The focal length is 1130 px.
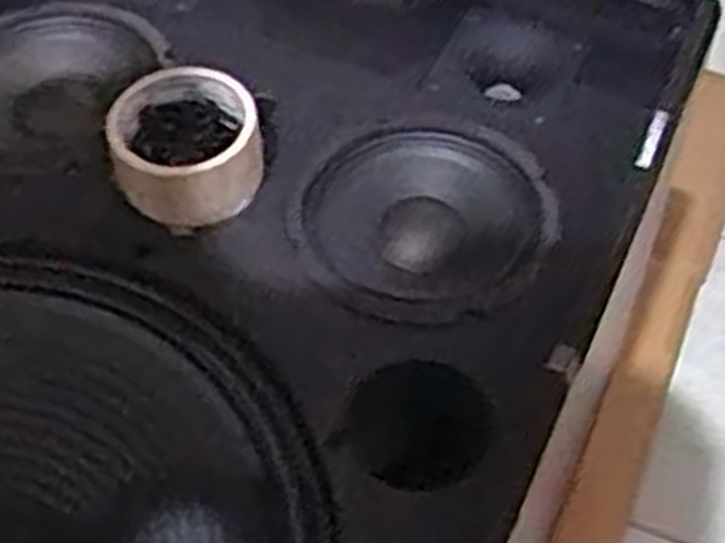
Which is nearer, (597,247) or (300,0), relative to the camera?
(597,247)

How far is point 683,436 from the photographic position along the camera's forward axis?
3.802 feet

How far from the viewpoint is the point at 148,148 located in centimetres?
67.8

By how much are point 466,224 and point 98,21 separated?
0.312m

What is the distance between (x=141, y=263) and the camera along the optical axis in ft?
2.188

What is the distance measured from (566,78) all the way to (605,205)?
0.130m

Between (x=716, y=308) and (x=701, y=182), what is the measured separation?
0.157m

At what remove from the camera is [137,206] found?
2.272 ft

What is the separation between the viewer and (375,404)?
23.89 inches

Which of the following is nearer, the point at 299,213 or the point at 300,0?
the point at 299,213

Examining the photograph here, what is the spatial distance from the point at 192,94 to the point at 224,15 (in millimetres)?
144

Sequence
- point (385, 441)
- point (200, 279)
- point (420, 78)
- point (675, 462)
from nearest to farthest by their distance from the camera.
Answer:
1. point (385, 441)
2. point (200, 279)
3. point (420, 78)
4. point (675, 462)

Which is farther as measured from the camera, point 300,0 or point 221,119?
point 300,0

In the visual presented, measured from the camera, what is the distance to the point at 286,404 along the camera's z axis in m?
0.592

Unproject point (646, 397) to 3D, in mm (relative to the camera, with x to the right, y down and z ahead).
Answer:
(294, 131, 1161)

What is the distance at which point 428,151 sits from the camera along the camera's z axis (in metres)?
0.724

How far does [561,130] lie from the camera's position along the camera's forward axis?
72.3cm

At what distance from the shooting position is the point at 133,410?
627 millimetres

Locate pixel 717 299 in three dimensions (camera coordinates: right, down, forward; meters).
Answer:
(0.399, 0.031, 1.256)

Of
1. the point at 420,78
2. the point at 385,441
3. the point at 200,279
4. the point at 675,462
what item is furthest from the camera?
the point at 675,462

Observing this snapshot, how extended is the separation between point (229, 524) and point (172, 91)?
10.70 inches

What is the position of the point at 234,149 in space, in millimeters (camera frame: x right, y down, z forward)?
(-74, -71, 658)

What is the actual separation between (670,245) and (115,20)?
2.361ft
